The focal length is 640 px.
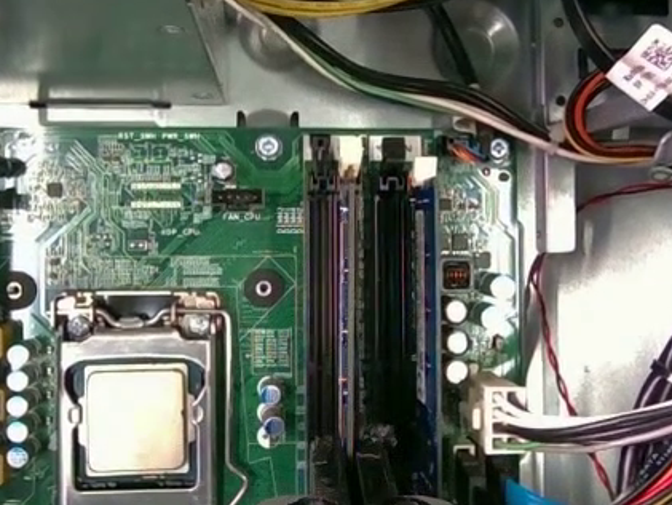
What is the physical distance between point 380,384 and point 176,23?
0.383ft

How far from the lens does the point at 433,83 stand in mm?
199

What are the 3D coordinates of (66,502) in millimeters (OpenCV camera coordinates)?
(-80, 74, 187)

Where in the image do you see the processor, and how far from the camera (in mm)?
[134,421], 188 mm

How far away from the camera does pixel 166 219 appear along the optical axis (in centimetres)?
19.3

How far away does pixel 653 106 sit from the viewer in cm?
14.4

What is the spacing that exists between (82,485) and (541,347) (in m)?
0.152

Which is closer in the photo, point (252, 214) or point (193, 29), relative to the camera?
point (193, 29)

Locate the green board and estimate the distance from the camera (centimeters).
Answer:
(104, 210), 19.1 centimeters

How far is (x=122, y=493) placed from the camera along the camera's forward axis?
18.9cm

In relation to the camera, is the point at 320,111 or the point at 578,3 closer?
the point at 578,3

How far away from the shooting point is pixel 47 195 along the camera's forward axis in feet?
0.621

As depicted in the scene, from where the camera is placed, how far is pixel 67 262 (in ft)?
0.624

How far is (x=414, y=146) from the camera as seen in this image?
0.198 meters

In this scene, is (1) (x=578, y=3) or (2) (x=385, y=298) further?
(2) (x=385, y=298)

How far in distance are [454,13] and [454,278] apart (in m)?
0.090

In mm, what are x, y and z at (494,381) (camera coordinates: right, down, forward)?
(46, 38, 190)

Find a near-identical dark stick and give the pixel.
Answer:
[329, 306]

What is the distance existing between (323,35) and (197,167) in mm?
60

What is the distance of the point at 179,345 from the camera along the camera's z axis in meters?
0.189
